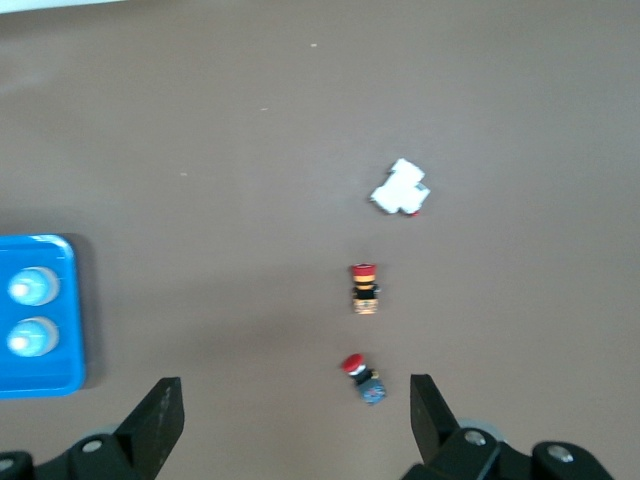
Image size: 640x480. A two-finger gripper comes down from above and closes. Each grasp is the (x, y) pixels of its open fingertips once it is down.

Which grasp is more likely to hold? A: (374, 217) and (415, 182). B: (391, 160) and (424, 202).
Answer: B

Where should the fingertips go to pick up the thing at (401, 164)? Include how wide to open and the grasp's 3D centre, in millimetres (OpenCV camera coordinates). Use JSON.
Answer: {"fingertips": [[391, 161], [407, 215]], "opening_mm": 90, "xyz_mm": [123, -85, 618]}

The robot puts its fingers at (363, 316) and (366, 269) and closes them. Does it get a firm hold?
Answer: No

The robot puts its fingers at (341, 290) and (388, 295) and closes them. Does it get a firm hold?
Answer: Yes

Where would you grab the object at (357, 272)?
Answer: [[347, 287], [384, 287]]

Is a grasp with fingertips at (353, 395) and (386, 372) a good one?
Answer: Yes

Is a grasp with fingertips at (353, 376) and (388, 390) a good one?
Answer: No

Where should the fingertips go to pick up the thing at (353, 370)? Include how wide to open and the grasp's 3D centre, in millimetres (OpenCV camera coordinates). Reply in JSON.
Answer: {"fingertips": [[350, 385], [379, 366]], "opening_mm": 57, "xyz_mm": [70, 223, 642]}

